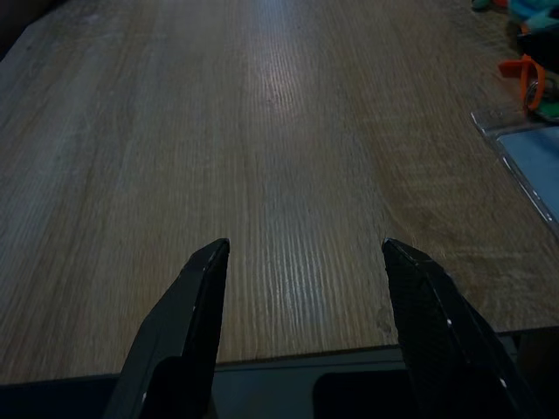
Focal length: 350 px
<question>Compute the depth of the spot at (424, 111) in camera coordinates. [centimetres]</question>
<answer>23.1 cm</answer>
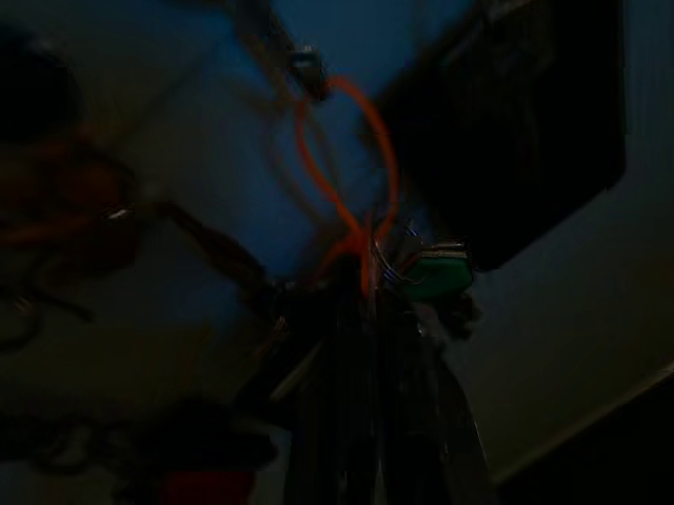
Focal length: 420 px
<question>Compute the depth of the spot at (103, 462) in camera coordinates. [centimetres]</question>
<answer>12.8 cm</answer>
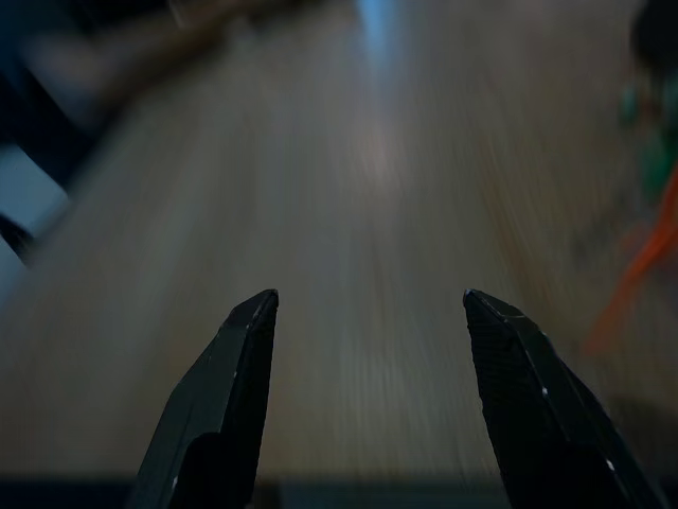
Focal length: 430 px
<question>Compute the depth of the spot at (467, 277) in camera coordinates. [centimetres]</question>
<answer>24.2 cm</answer>
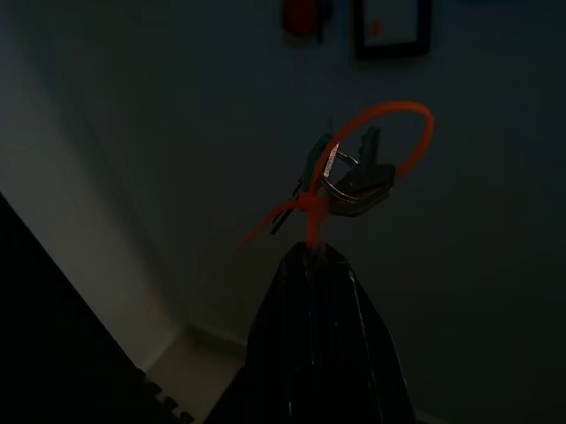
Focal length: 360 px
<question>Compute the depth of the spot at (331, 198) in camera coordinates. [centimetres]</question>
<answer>10.7 cm</answer>
